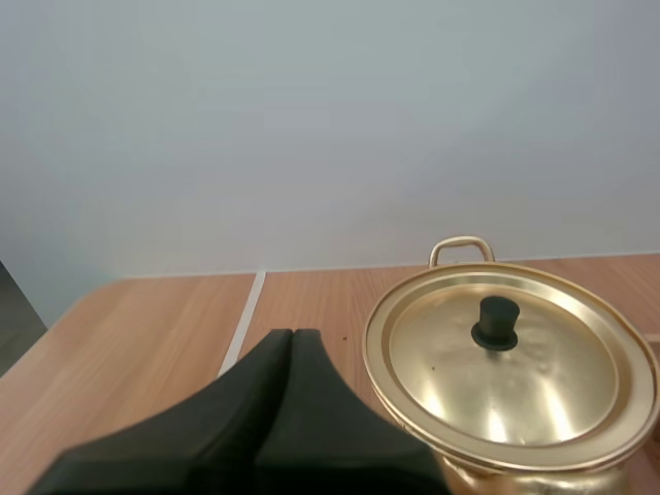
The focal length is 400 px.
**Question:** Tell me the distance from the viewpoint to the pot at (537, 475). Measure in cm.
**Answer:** 16.6 cm

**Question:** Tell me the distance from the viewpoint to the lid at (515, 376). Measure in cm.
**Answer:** 22.8 cm

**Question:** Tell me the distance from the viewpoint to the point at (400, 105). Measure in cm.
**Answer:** 37.9 cm

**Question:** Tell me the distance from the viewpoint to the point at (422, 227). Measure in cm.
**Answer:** 44.5 cm

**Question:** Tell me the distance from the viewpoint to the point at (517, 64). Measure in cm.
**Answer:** 35.3 cm

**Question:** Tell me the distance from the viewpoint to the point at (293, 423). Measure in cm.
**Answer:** 6.5 cm

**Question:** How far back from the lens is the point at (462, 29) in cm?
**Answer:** 34.2 cm

